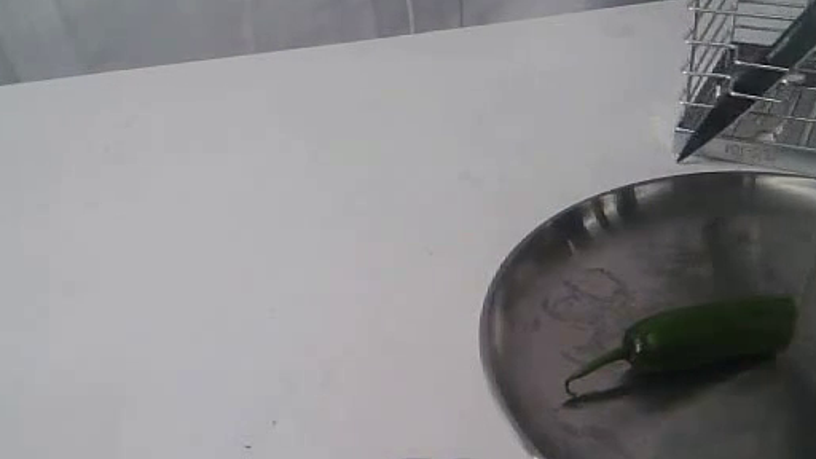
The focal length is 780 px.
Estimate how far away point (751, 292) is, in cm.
36.8
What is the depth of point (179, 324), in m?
0.397
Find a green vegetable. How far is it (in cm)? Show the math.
Pixel: (716, 332)
Edge pixels: (593, 359), (795, 316)
Size in the image = √((795 − 593)² + (359 − 316)²) = 207 px
True size ≈ 8.6 cm
Distance from the camera = focal length × true size / size in the image = 780 × 8.6 / 207 = 32.4 cm
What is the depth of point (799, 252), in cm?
38.3
